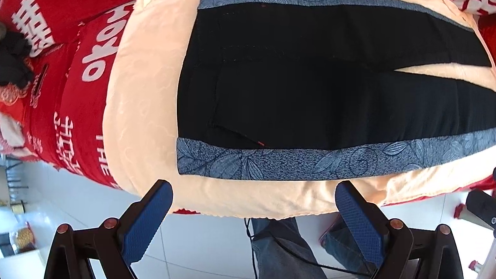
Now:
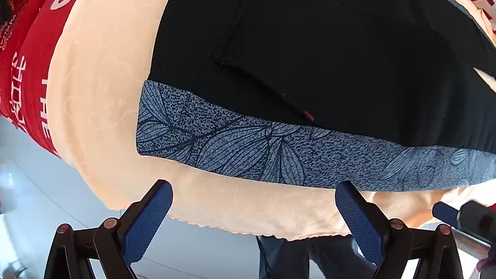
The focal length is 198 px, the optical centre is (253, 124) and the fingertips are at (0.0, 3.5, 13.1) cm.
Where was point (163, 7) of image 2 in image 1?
[176, 90]
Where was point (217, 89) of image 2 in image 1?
[213, 138]
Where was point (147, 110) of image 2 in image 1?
[181, 152]
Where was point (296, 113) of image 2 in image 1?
[254, 143]
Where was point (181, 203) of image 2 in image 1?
[207, 201]
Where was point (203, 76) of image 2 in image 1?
[205, 132]
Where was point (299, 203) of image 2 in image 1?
[271, 192]
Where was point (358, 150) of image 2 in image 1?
[292, 157]
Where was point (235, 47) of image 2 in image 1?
[218, 115]
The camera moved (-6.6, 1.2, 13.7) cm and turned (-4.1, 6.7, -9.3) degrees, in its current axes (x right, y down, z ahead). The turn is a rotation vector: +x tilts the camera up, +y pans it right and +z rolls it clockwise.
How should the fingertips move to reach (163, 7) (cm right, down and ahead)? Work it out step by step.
Same point in image 1: (176, 90)
Lens distortion: too large to triangulate
Depth by eye ≈ 15.7 cm
Right of the camera ≈ -9.0 cm
Down from the camera ≈ -11.8 cm
From the fingertips = (right, down, depth) - fingertips = (-9.0, -11.8, 15.7) - (0.0, 3.5, 13.1) = (-9.0, -15.3, 2.6) cm
Between the fingers? no
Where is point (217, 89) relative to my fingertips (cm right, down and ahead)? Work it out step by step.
Same point in image 1: (213, 138)
Lens distortion: small
With the camera's turn undone = (213, 138) rotated by (4.1, -6.7, 9.3) degrees = (188, 115)
Disparity in x = 188 - 217 = -29 px
Pixels from centre = 188 - 253 = -65 px
Depth = (focal length × move right - pixels from centre × move ahead) / disparity = (198 × (-6.6) - (-65) × 13.7) / (-29) = (-1306.8 - (-890.5)) / (-29) = -416.3 / (-29) = 14.4 cm
Right of the camera = (x - centre x) × depth / focal length = (217 - 253) × 14.4 / 198 = -2.6 cm
Down from the camera = (y - centre y) × depth / focal length = (89 - 124) × 14.4 / 198 = -2.5 cm
From the fingertips = (right, down, depth) - fingertips = (-2.6, -2.5, 14.4) - (0.0, 3.5, 13.1) = (-2.6, -6.0, 1.3) cm
Between the fingers? no
